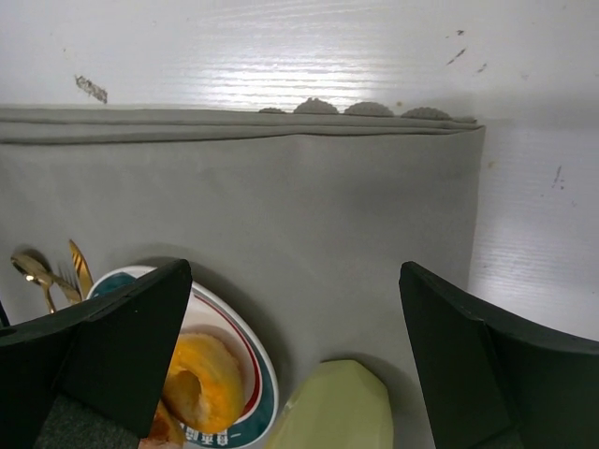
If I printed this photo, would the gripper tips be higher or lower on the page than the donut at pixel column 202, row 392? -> higher
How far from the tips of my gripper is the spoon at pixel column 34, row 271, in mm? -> 342 mm
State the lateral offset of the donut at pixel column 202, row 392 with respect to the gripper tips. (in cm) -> 8.0 cm left
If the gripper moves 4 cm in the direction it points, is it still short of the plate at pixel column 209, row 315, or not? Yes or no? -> yes
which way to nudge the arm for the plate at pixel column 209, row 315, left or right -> left
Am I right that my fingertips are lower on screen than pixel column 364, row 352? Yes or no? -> no
